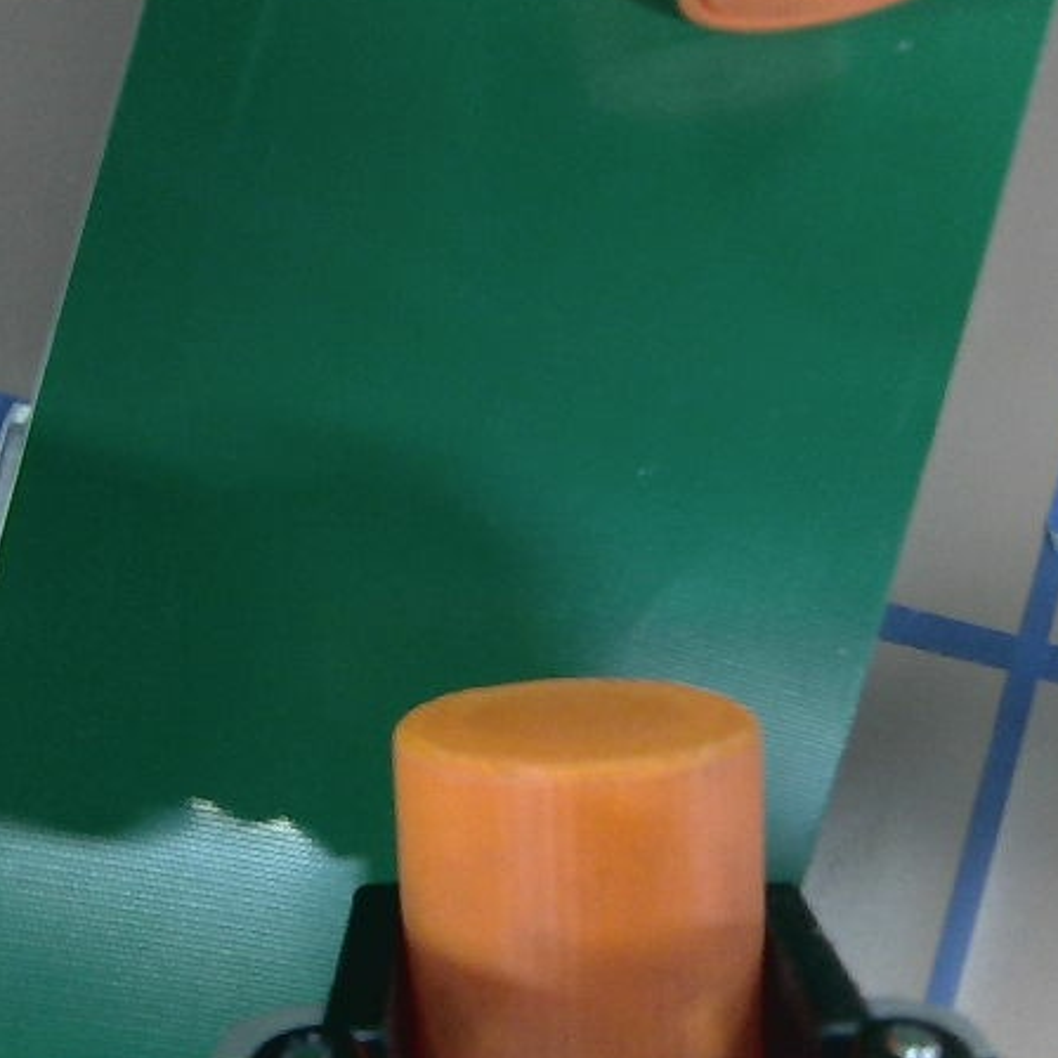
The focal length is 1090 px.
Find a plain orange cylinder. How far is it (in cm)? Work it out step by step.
Location: (584, 815)
Opposite edges: (402, 898), (761, 898)
Size in pixels = 761 - 402 = 359 px
Physical size ≈ 4.1 cm
Depth = focal length × physical size / size in pixels = 1090 × 4.1 / 359 = 12.4 cm
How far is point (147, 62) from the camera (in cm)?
16.3
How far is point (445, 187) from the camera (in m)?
0.175
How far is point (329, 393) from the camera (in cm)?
17.4
